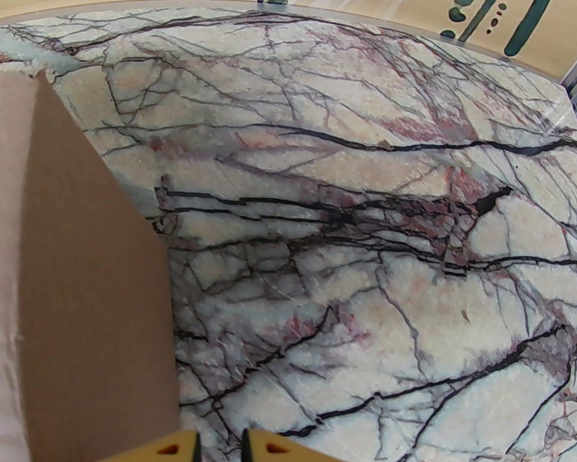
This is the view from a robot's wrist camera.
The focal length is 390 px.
**From the camera, how far is pixel (323,137)? (in cm)**
The depth is 27.5 centimetres.

**Depth to pixel (286,188), please. (in cm)**
Approximately 25.8 centimetres.

**Please report the distance between the lens and pixel (427,53). (in cm)**
Pixel (427,53) sits about 32.2 centimetres away.

**How long would a straight line from pixel (392,125) to pixel (442,341) be? (in cm)**
Somewhere around 16.3 centimetres.

**hey which is further back, pixel (392,125) or pixel (208,431)**
Probably pixel (392,125).

